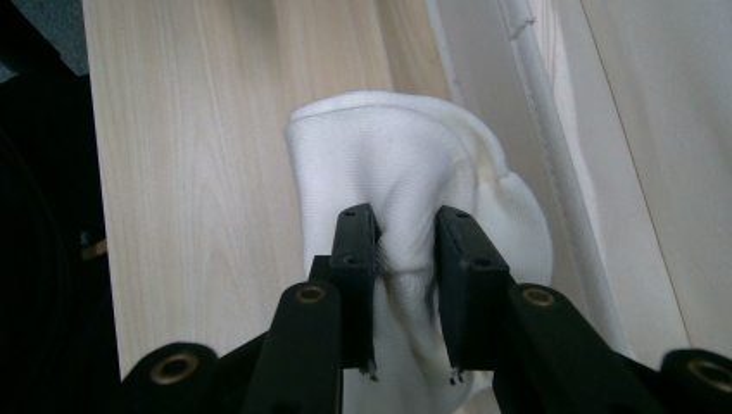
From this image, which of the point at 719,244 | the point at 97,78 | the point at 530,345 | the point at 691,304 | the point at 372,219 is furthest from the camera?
the point at 97,78

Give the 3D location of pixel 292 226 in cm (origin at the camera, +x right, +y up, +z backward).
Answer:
(-4.7, -1.3, -24.1)

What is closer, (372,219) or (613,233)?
(372,219)

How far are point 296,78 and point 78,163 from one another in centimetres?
24.0

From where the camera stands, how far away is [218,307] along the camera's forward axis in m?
0.234

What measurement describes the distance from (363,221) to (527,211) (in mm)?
46

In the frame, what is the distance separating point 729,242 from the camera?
0.610 ft

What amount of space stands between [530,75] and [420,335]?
0.380ft

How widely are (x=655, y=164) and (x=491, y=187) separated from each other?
0.615 ft

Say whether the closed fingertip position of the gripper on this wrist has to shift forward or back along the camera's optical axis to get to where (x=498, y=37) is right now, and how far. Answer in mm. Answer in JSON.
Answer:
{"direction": "forward", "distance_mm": 59}

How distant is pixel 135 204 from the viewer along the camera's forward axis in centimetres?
24.5

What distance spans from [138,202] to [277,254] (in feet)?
0.324

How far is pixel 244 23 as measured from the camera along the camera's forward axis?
0.267m

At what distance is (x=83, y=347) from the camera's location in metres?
0.307

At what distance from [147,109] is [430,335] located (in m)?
0.253

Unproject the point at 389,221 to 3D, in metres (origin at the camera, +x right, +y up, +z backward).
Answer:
(0.006, -0.004, -0.095)

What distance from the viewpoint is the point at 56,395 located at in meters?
0.293

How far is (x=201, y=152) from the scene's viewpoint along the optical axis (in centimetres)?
25.1

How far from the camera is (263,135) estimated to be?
0.827 feet

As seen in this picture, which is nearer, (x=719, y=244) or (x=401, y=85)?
(x=719, y=244)

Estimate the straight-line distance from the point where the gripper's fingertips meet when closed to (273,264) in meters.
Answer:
0.145

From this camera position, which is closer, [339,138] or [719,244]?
[339,138]

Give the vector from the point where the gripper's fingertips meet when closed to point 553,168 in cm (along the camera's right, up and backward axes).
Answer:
(6.5, 2.2, -3.5)

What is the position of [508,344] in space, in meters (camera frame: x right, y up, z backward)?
(0.026, -0.025, -0.068)

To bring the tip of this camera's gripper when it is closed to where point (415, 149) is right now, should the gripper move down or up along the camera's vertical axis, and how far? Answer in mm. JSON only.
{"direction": "up", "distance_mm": 22}

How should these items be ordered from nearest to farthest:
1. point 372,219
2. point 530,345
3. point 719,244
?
point 530,345 < point 372,219 < point 719,244

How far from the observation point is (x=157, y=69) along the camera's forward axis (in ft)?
0.858
